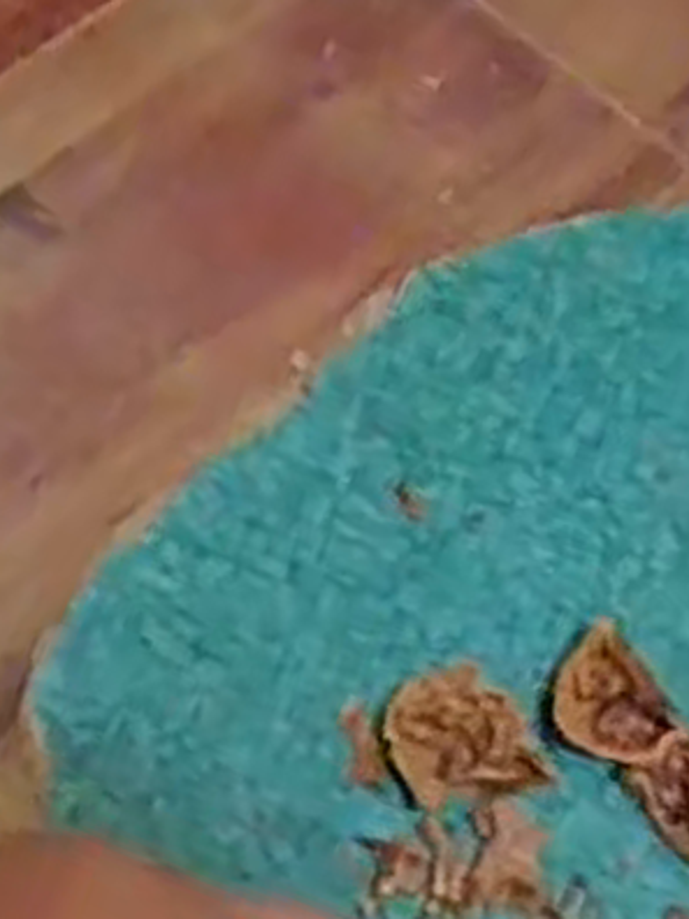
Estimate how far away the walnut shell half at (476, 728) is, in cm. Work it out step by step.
Edges: (391, 767), (523, 716)
Actual size ≈ 2.3 cm
Size in pixels = sqrt((523 - 391)^2 + (767 - 716)^2) = 142 px
Focal length ≈ 1630 px
Distance from the camera = focal length * actual size / size in pixels = 1630 * 2.3 / 142 = 26.4 cm
